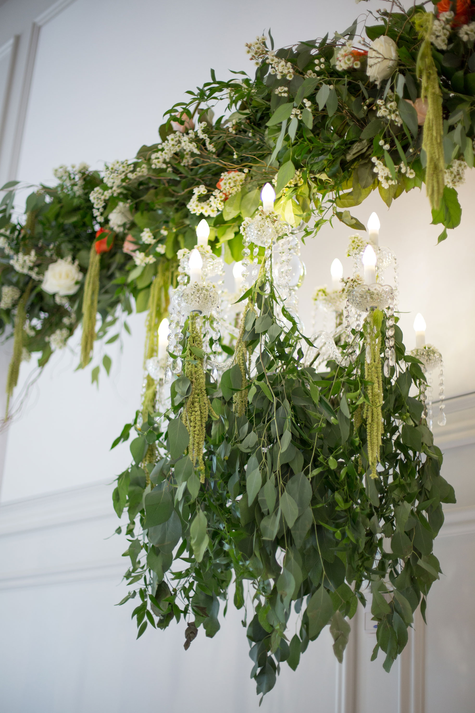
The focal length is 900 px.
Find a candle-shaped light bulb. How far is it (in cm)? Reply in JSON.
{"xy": [163, 338], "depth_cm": 193.2}
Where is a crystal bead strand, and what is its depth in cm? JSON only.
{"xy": [441, 397], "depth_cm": 172.4}
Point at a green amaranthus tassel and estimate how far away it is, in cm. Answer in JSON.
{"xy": [432, 112], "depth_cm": 148.2}
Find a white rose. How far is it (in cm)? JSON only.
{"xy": [382, 59], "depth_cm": 159.6}
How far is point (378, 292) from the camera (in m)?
1.562
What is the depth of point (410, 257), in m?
2.209
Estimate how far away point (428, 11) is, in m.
1.552
